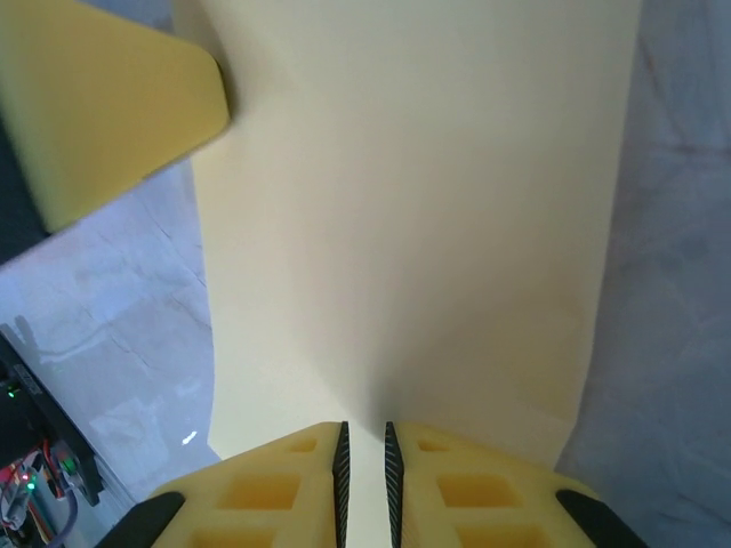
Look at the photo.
### Find the distance between the sheet at [424, 228] and the camera. (Unit: cm)
7.3

### Which is nearer to us in this shot, the point at [366, 138] or the point at [186, 231]?
point at [366, 138]

### How far is the sheet at [424, 228] from the point at [186, 231], in cm?
7.7

### Tell me how far into the scene the point at [266, 457] sits, measured from the camera. (Unit: cm)
7.3

### Estimate depth: the point at [615, 448]. (Unit: cm)
6.5

### nearer the camera? the point at [238, 483] or the point at [330, 312]
point at [238, 483]

### So how far away from us is the point at [400, 375] in this picture, in cm?
8.8

### How far apart are the point at [266, 457] and the point at [238, 483] in real space, point to point, in cm?
0.6

